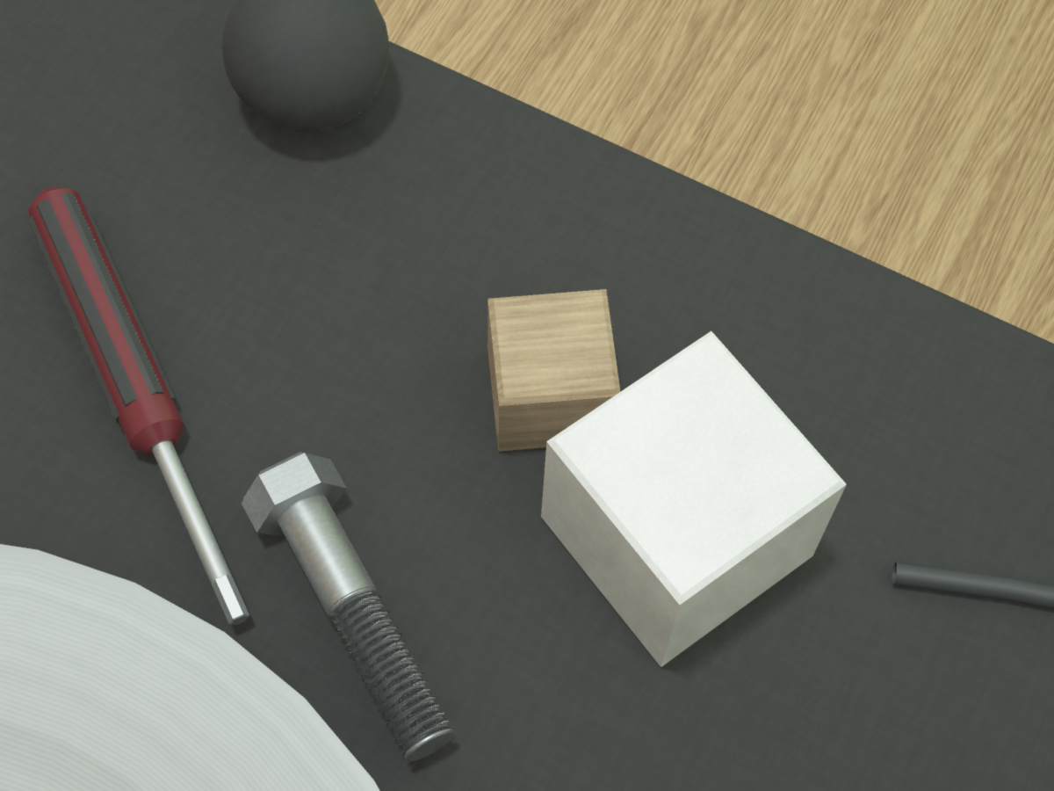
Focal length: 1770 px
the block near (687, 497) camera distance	35 cm.
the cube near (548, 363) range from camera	38 cm.
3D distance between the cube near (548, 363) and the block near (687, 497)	5 cm.
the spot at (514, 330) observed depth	38 cm.
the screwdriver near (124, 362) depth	39 cm.
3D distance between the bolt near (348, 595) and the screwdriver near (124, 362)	8 cm.
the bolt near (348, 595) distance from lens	37 cm.
